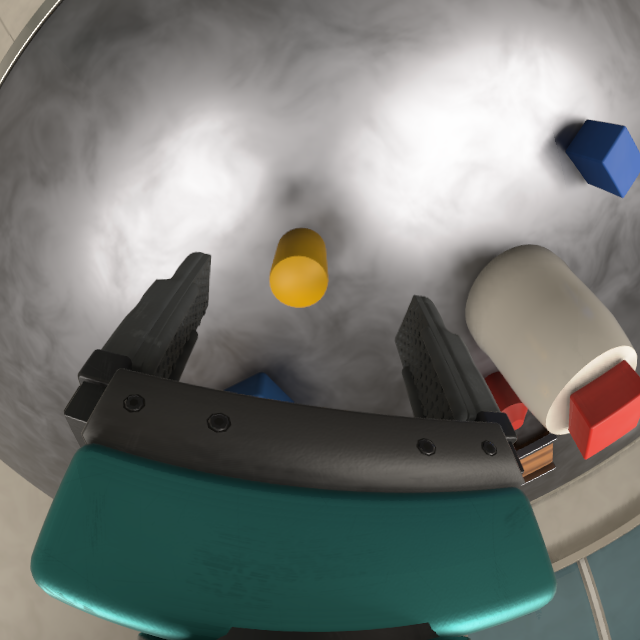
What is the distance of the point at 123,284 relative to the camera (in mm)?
261

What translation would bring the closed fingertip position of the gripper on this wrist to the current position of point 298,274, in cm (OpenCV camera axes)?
(-0.8, -1.8, 4.3)

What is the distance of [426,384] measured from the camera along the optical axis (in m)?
0.123

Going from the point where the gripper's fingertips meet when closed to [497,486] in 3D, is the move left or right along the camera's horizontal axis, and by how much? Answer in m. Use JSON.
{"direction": "right", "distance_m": 0.044}

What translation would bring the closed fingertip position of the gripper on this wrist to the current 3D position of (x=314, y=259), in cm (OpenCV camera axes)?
(0.2, -2.7, 4.4)

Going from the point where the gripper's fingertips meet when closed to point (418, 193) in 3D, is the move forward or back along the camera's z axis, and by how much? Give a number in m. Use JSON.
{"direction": "forward", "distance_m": 0.071}

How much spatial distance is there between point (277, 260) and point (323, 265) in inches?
1.13

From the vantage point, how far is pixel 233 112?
18.9 centimetres

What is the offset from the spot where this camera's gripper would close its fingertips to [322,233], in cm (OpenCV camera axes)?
(0.7, -5.5, 8.9)

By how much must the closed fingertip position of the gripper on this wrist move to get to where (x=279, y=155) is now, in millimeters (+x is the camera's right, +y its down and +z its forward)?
(-23, -105, 55)

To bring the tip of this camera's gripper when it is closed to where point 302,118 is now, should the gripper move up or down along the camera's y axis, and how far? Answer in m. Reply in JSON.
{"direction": "up", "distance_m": 0.127}

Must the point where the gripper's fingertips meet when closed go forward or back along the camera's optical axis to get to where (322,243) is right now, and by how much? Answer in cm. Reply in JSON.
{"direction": "forward", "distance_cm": 8.1}

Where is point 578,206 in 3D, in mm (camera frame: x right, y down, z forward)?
(234, -103, 221)

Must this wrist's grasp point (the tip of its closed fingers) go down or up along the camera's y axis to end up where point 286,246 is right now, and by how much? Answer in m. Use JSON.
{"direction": "up", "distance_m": 0.039}

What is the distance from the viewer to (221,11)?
145mm

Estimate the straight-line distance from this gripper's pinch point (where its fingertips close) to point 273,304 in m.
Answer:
0.128

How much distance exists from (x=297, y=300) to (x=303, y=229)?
6.2cm

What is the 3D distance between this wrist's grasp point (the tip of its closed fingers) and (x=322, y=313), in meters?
0.129

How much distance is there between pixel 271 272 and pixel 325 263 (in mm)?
36

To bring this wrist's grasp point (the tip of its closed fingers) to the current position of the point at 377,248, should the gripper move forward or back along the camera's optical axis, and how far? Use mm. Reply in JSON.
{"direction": "forward", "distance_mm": 96}
